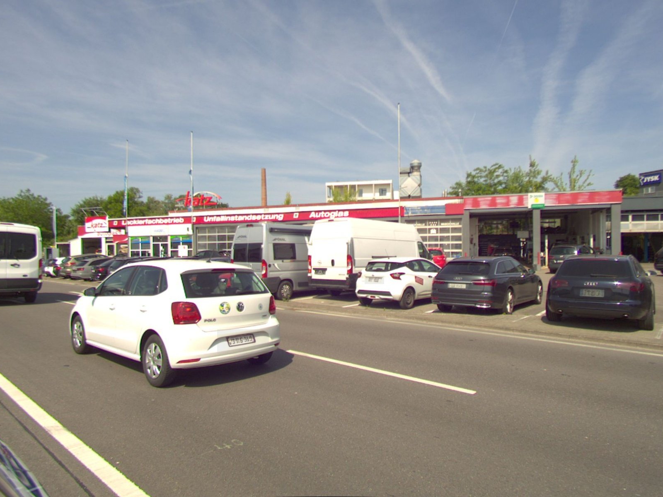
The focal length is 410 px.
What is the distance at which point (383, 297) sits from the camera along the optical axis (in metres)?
11.8

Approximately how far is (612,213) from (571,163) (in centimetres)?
2223

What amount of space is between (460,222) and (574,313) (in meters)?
22.3

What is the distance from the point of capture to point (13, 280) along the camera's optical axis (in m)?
11.7

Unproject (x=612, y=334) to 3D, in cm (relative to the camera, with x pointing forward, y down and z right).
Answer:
(768, 154, 520)

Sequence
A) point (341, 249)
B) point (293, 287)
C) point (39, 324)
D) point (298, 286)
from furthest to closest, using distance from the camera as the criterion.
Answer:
point (341, 249)
point (39, 324)
point (293, 287)
point (298, 286)

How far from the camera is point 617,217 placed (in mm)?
26569

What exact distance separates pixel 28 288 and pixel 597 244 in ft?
113

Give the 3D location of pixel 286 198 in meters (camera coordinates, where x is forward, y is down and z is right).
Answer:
(57.79, -6.81, -6.33)

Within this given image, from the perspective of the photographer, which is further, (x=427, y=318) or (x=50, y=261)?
(x=50, y=261)

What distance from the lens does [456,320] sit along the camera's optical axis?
9.56m

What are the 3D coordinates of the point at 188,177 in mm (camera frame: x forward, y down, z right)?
(38697, -6503, -13415)

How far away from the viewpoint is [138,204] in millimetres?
67092

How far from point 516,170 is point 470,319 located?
45169 millimetres

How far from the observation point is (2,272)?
1154cm

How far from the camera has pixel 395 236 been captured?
1553cm

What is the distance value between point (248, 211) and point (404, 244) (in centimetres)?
2894

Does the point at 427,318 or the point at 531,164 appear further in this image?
the point at 531,164

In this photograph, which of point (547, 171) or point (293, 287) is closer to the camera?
point (293, 287)

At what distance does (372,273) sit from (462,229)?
19661 millimetres

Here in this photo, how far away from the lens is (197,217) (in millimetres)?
37130

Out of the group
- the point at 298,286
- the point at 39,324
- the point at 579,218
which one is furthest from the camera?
the point at 579,218

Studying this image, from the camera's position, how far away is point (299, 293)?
5.12 meters
